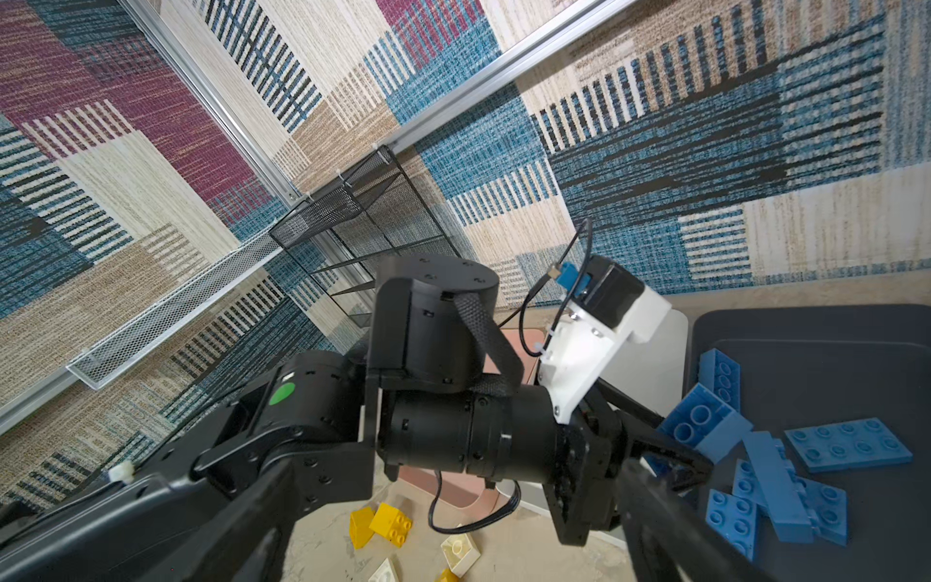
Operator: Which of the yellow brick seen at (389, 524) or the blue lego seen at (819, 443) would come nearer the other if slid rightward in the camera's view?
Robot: the yellow brick
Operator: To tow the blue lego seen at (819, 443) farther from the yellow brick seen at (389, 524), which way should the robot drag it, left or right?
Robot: right
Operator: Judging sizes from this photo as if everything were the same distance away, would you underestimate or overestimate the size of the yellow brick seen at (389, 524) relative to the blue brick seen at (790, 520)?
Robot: underestimate
